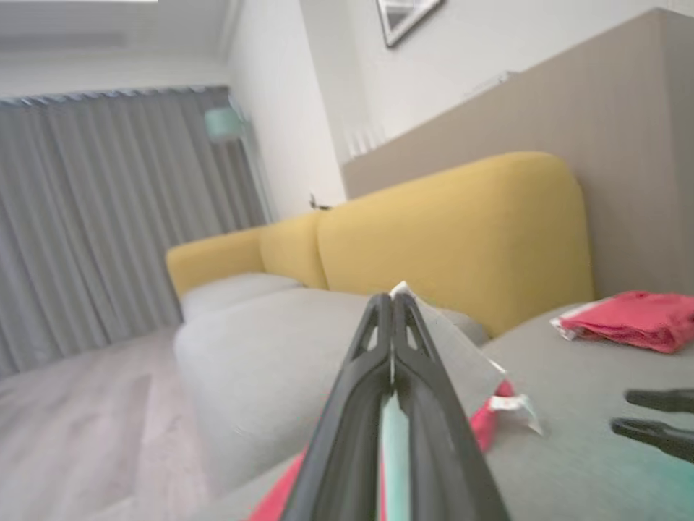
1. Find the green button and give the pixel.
This photo doesn't show any green button.
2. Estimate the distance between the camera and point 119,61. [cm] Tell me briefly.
Approximately 316.8 cm.
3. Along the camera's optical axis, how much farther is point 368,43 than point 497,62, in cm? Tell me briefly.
63.8 cm, approximately.
